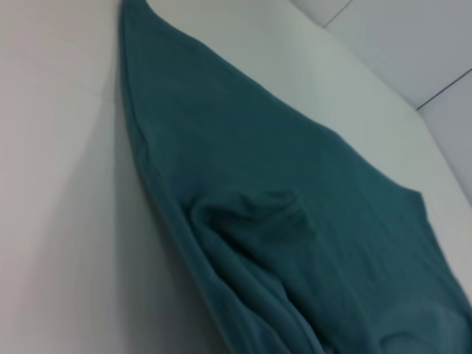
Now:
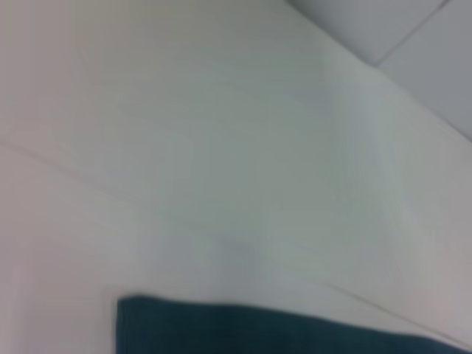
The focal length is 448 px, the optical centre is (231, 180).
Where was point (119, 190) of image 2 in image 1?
[93, 91]
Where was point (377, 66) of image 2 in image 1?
[325, 27]
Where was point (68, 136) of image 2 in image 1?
[38, 35]
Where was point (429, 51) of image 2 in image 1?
[373, 14]
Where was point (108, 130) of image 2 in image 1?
[77, 36]
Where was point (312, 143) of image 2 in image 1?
[271, 82]
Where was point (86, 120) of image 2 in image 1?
[55, 24]
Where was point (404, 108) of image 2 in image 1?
[351, 67]
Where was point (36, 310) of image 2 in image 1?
[21, 183]
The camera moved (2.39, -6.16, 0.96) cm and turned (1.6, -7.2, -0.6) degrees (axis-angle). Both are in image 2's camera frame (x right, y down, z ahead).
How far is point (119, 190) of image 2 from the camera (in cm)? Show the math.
Same point in image 1: (93, 91)
Lens distortion: small
Without the rotation = (93, 91) rotated by (-1.6, 7.2, 0.6) degrees = (154, 105)
Disparity in y = 105 − 190 = -85 px
Pixels from centre = 105 − 180 = -75 px
Depth = (focal length × move down − pixels from centre × move ahead) ÷ disparity = (448 × (-6.16) − (-75) × 0.96) ÷ (-85) = (-2759.68 − (-72)) ÷ (-85) = -2687.68 ÷ (-85) = 31.6 cm
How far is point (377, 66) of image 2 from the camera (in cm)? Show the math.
Same point in image 1: (325, 27)
Lens distortion: small
Without the rotation = (325, 27) rotated by (-1.6, 7.2, 0.6) degrees = (386, 37)
Disparity in y = 37 − 66 = -29 px
Pixels from centre = 37 − 180 = -143 px
Depth = (focal length × move down − pixels from centre × move ahead) ÷ disparity = (448 × (-6.16) − (-143) × 0.96) ÷ (-29) = (-2759.68 − (-137.28)) ÷ (-29) = -2622.4 ÷ (-29) = 90.4 cm
